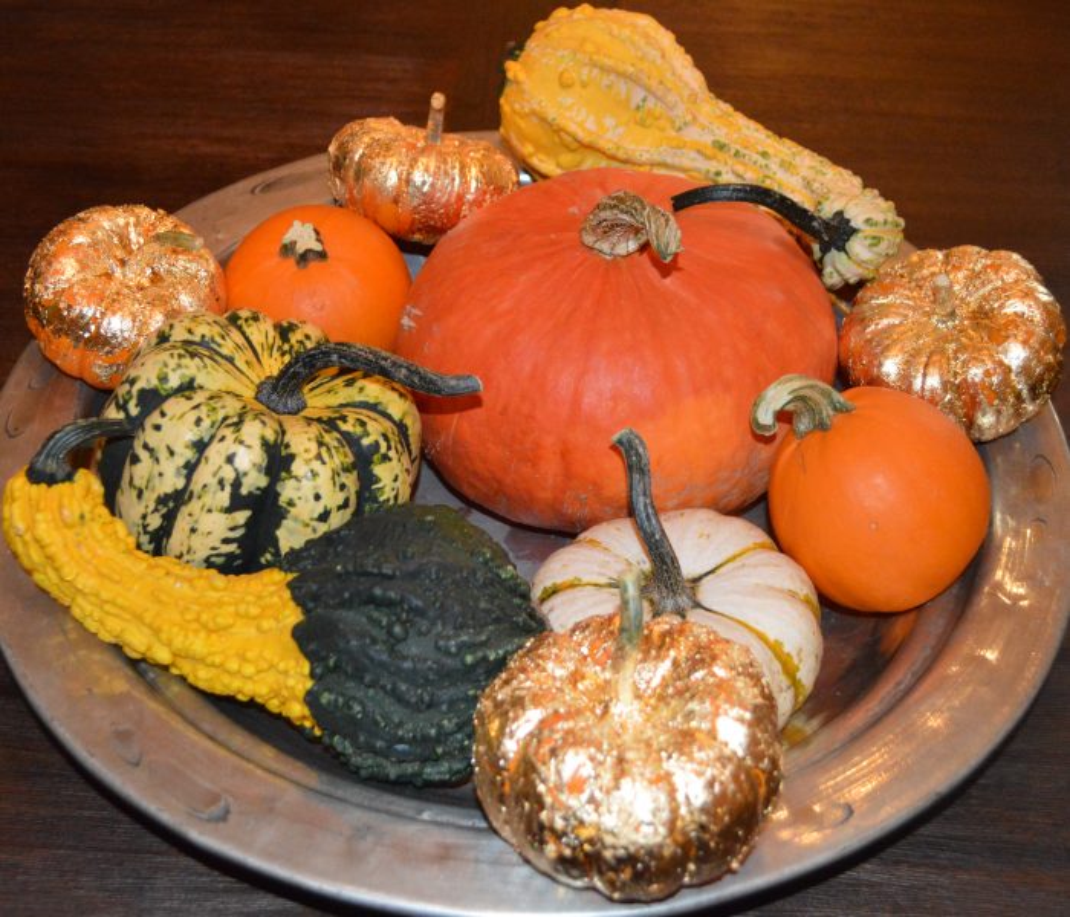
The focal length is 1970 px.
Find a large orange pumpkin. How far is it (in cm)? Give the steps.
Pixel: (612, 349)
Edge pixels: (401, 352), (832, 318)
Span in pixels = √((832 − 401)² + (352 − 318)²) = 432 px
Real span ≈ 15.5 cm
Depth = focal length × real span ÷ span in pixels = 1970 × 15.5 ÷ 432 = 70.7 cm
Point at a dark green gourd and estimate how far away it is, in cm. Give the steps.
Pixel: (405, 636)
Edge pixels: (393, 780), (418, 505)
Span in pixels = √((418 − 393)² + (780 − 505)²) = 276 px
Real span ≈ 8.8 cm
Depth = focal length × real span ÷ span in pixels = 1970 × 8.8 ÷ 276 = 62.8 cm
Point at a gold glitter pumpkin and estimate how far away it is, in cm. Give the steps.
Pixel: (630, 754)
Edge pixels: (474, 751), (780, 754)
Span in pixels = √((780 − 474)² + (754 − 751)²) = 306 px
Real span ≈ 8.9 cm
Depth = focal length × real span ÷ span in pixels = 1970 × 8.9 ÷ 306 = 57.3 cm
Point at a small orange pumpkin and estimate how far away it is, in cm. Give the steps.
Pixel: (872, 492)
Edge pixels: (774, 382), (951, 581)
Span in pixels = √((951 − 774)² + (581 − 382)²) = 266 px
Real span ≈ 9.2 cm
Depth = focal length × real span ÷ span in pixels = 1970 × 9.2 ÷ 266 = 68.1 cm
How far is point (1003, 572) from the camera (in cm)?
70.0
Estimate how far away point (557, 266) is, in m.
0.714
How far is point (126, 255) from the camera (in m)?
0.765
